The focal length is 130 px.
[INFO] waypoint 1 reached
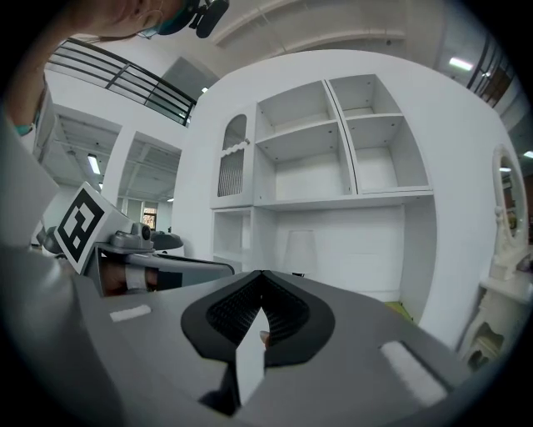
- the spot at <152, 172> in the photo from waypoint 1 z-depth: 2685 mm.
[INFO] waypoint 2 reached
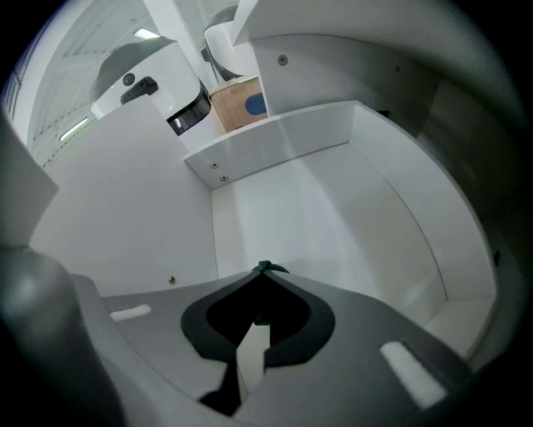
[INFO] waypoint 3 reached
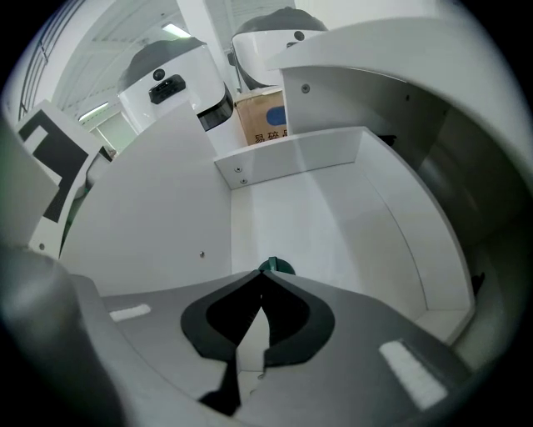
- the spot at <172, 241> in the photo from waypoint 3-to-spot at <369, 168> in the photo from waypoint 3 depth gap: 109 mm.
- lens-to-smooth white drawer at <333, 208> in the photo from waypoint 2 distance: 158 mm.
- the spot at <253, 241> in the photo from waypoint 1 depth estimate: 539 mm.
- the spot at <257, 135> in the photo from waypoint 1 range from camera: 611 mm.
